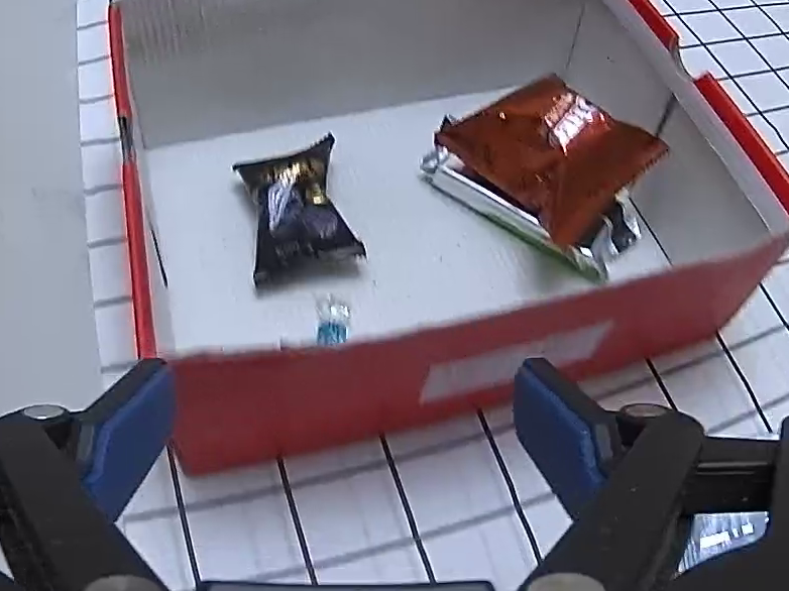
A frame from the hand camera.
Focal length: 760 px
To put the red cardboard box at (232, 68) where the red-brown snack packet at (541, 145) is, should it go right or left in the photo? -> right
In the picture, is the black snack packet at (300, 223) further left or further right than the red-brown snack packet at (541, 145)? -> left
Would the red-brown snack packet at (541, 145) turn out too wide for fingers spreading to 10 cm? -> no
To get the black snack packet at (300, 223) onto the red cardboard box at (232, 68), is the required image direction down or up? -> up
